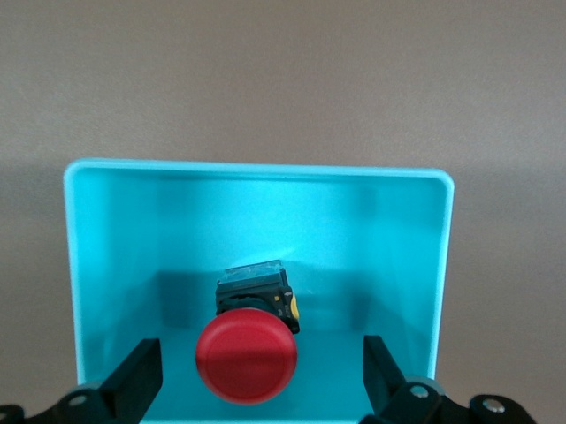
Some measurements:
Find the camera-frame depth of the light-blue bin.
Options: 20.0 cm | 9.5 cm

20.0 cm

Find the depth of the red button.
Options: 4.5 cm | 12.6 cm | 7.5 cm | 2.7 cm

12.6 cm

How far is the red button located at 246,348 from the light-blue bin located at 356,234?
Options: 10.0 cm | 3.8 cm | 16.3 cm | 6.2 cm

10.0 cm

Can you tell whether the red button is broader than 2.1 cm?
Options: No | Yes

Yes

